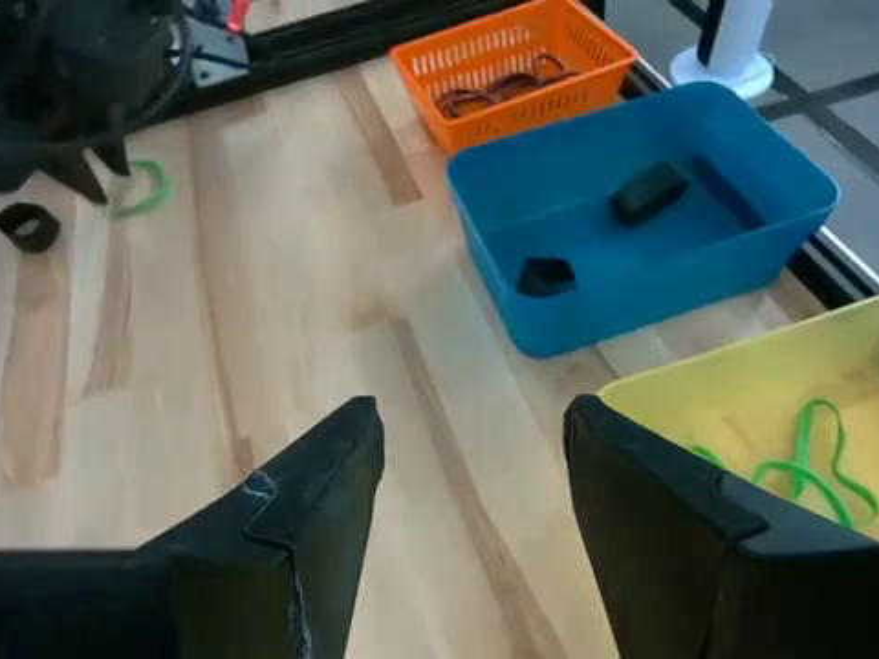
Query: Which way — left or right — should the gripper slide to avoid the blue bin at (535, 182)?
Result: left
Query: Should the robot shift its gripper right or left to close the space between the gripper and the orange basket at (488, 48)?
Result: right
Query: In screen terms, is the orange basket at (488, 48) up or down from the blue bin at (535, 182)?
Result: up
